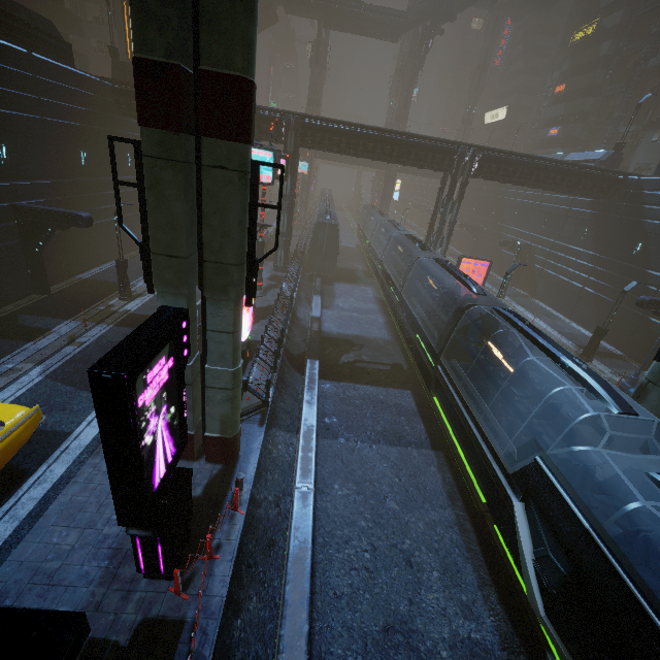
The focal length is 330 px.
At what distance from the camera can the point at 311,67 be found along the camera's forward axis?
2162 inches

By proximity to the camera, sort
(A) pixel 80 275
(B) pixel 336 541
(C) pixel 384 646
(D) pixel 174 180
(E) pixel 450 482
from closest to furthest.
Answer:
(D) pixel 174 180, (C) pixel 384 646, (B) pixel 336 541, (E) pixel 450 482, (A) pixel 80 275

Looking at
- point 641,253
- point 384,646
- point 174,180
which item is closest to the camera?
point 174,180

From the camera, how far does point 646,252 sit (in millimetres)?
24031

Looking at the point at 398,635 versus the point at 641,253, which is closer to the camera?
the point at 398,635

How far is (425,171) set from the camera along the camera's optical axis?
52812 mm

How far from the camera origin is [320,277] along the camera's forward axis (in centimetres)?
3120

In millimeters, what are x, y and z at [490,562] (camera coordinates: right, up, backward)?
(4939, -7162, -10164)

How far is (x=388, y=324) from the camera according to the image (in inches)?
1008

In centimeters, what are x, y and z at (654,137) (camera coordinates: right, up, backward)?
(3673, 2178, -3738)

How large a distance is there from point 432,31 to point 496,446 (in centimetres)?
6174

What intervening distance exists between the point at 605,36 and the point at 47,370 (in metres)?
68.2

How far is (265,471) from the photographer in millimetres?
11180

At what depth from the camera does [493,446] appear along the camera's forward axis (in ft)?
33.0

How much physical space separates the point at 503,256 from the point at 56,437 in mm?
45485

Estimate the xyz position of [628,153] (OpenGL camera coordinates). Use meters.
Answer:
(36.41, 21.57, -40.25)

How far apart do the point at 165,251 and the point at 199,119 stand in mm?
2848

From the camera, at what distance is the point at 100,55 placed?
39.7 m

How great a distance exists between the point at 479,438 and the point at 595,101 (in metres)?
56.1

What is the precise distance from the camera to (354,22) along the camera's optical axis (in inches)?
1906

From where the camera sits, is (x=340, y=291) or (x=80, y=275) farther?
(x=340, y=291)

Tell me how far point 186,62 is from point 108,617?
443 inches
